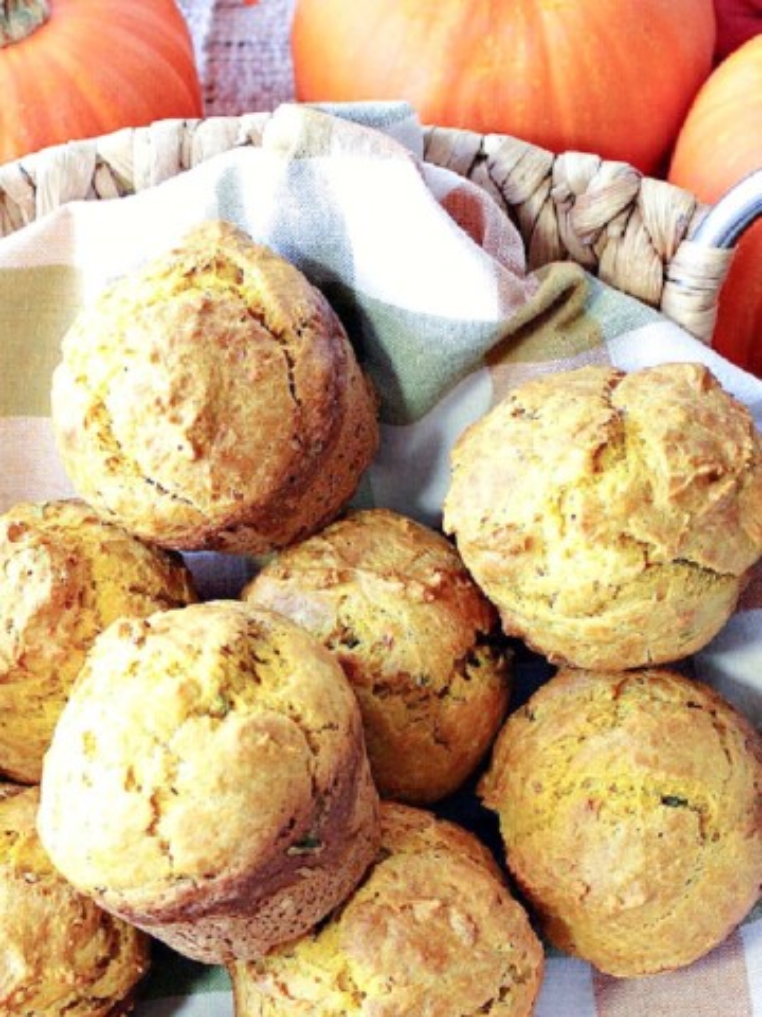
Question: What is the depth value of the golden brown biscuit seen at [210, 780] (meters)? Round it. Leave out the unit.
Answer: 0.38

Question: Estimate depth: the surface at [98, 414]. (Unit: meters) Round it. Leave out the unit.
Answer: 0.43

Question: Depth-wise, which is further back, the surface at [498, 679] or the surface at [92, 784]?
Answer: surface at [498, 679]

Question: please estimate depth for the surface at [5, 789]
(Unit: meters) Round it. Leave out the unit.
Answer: 0.45

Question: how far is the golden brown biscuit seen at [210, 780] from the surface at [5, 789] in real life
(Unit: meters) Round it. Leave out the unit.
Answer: 0.10

